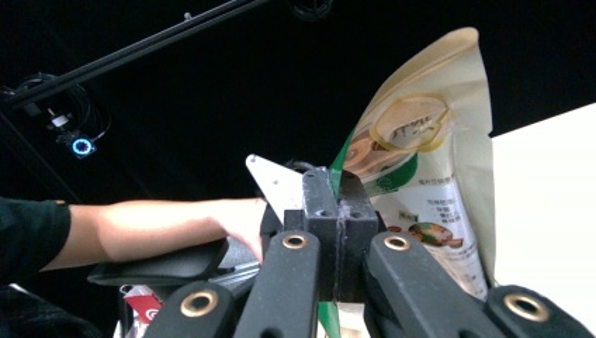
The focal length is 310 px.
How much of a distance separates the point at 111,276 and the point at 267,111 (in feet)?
2.313

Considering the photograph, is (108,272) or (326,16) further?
(326,16)

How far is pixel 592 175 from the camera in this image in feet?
1.246

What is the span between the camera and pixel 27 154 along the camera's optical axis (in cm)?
103.1

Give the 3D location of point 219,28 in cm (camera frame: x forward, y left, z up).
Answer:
(89.0, 22.6, 41.3)

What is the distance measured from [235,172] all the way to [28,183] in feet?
2.399

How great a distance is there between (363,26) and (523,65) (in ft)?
1.713

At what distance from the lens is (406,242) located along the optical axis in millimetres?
71

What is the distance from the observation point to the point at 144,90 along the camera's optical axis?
1024 mm

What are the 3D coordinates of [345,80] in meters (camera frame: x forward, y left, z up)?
(0.970, -0.153, 0.283)

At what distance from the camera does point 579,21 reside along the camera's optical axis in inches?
34.43

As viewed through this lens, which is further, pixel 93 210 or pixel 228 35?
pixel 228 35

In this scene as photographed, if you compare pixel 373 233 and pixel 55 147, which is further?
pixel 55 147

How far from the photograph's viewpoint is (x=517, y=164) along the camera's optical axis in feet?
1.442

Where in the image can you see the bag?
[429,162]

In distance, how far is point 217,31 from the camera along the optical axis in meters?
0.895

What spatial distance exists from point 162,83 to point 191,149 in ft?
0.846

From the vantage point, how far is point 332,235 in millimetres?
80
